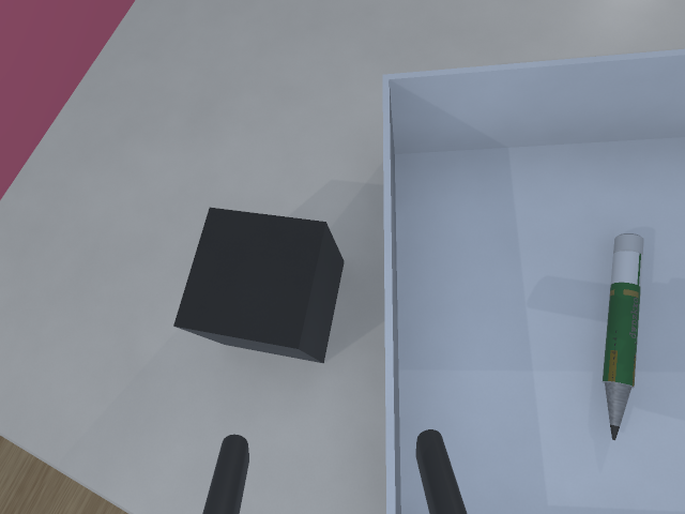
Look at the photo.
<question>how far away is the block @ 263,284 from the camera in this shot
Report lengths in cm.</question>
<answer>19.9 centimeters</answer>
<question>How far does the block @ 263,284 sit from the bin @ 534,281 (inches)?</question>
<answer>5.4 inches</answer>
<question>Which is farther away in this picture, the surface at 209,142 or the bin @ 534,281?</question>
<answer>the surface at 209,142</answer>
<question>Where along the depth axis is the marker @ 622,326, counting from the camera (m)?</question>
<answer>0.211 meters</answer>
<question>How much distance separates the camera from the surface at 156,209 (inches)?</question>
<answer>11.3 inches</answer>
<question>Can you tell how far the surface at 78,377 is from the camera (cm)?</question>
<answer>25.9 centimeters</answer>
